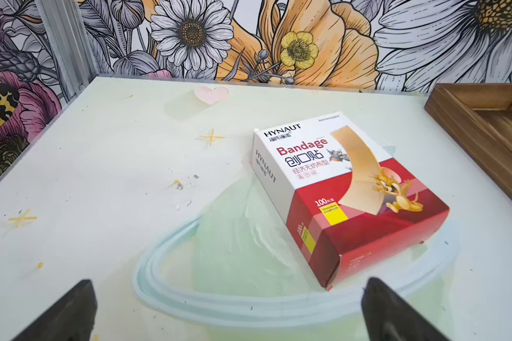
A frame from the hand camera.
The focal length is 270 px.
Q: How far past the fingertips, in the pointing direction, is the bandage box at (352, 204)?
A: 9.9 cm.
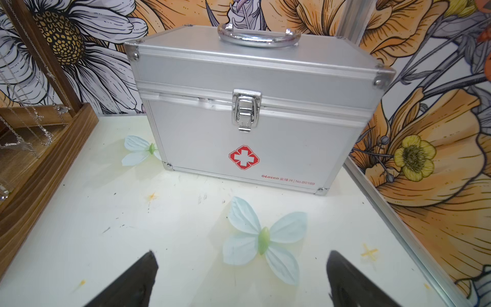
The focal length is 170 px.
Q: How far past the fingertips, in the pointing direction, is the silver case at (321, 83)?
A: 11.0 cm.
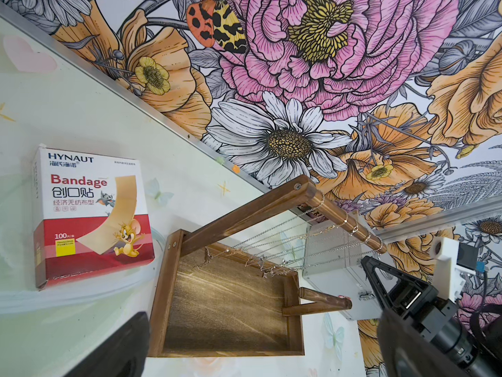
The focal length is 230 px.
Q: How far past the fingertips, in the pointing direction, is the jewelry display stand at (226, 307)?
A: 21.1 cm.
